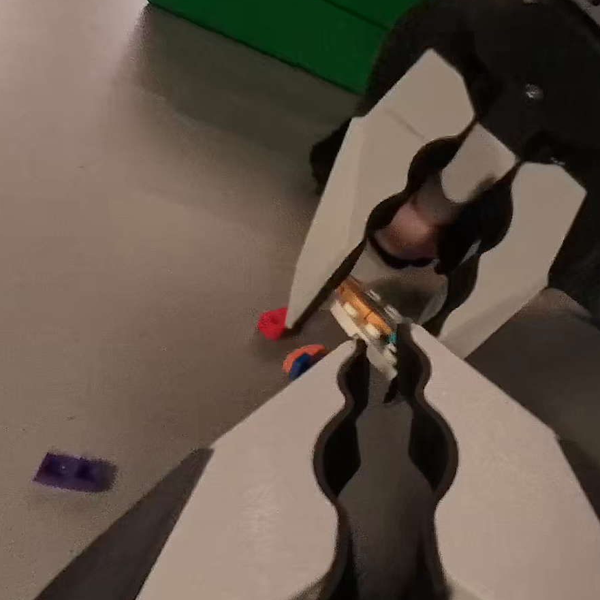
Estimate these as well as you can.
Pixel column 337, row 411 lies at roughly 0.101 metres from the camera.
Pixel column 573, row 195 lies at roughly 0.181 metres from the camera.
Pixel column 270, row 352 lies at roughly 0.222 metres from the camera.
Pixel column 245, row 581 lies at roughly 0.068 metres from the camera.
Pixel column 125, row 501 lies at roughly 0.162 metres from the camera.
